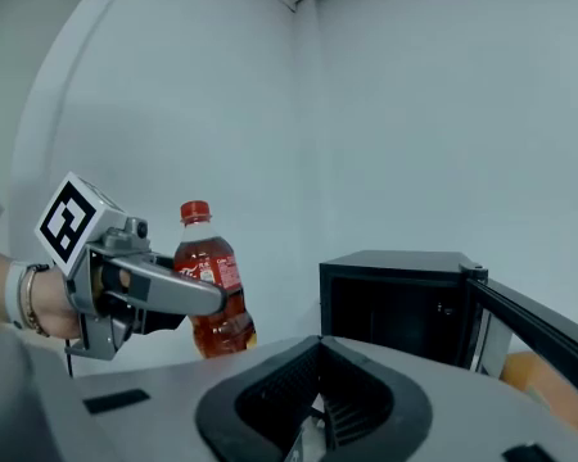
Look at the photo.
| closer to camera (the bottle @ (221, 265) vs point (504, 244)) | bottle @ (221, 265) |
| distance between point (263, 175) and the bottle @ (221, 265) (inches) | 27.2 |
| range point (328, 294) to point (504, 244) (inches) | 24.6 |
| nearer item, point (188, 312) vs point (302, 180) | point (188, 312) |
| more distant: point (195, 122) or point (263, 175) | point (263, 175) |
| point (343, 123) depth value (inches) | 31.8 |
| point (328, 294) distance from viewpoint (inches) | 19.1 |
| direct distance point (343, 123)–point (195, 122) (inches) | 23.8 |
